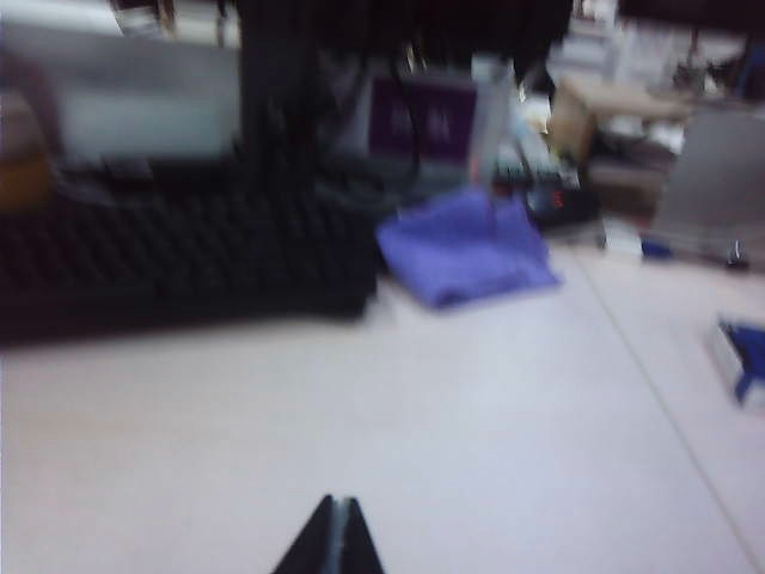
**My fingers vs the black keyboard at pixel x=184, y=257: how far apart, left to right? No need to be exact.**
With respect to the gripper tips, the lateral displacement of the black keyboard at pixel x=184, y=257 is 16 cm left.

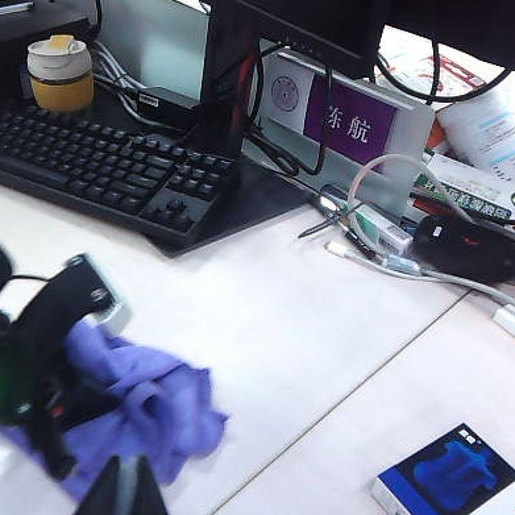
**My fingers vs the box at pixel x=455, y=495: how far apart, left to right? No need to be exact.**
With respect to the gripper tips, the lateral displacement of the box at pixel x=455, y=495 is 20 cm right.

